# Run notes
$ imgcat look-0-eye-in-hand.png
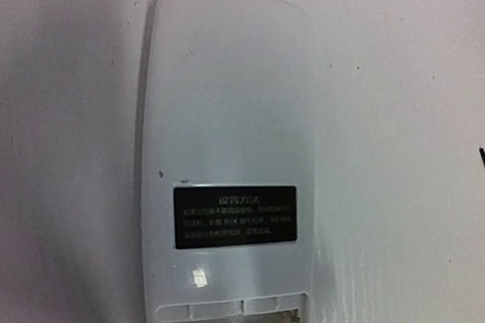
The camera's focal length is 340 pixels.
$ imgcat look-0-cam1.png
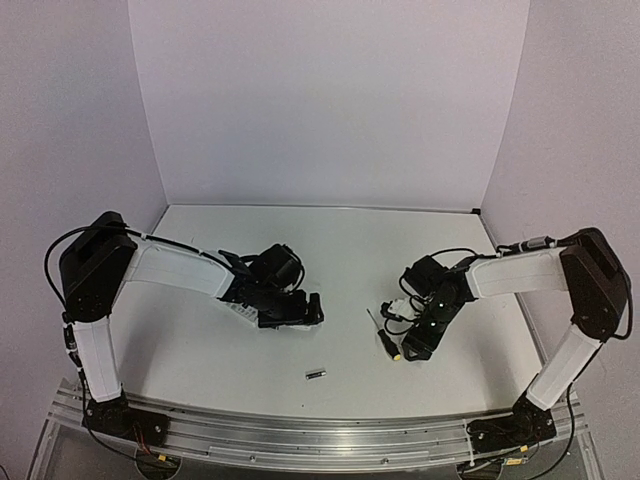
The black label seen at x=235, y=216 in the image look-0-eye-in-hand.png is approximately 1.7 cm in width.
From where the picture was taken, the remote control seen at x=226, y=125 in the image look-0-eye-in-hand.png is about 9.7 cm away.
